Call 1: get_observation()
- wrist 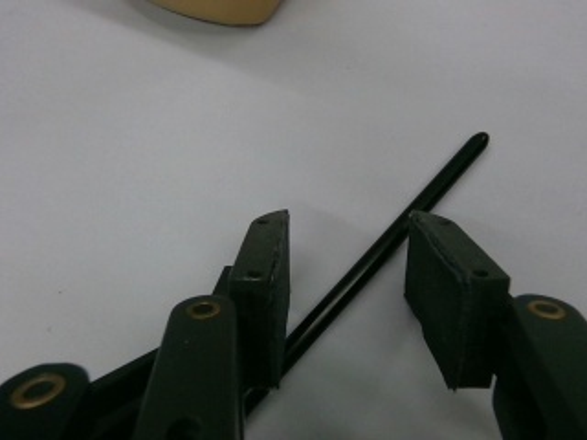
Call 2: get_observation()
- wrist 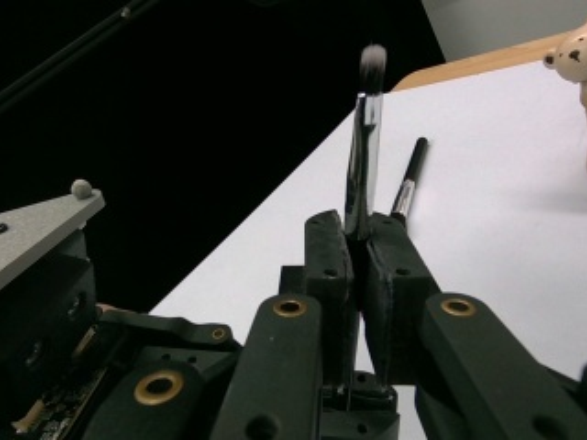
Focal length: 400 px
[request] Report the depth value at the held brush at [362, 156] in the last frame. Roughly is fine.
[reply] I'd say 0.09 m.
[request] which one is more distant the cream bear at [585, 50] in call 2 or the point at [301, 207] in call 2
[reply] Probably the point at [301, 207] in call 2.
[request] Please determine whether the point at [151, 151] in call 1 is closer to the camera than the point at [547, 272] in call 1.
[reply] nope
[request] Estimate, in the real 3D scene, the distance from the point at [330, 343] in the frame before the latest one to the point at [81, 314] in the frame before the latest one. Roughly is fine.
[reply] Estimated: 0.07 m.
